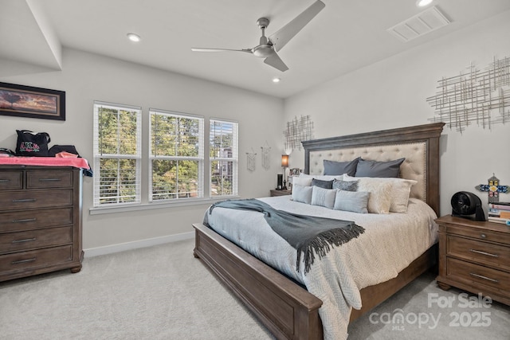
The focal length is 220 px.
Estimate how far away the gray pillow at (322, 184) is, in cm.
306.1
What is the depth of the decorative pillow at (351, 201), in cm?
242.6
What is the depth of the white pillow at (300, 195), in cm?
315.0
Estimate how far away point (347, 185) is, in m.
2.730
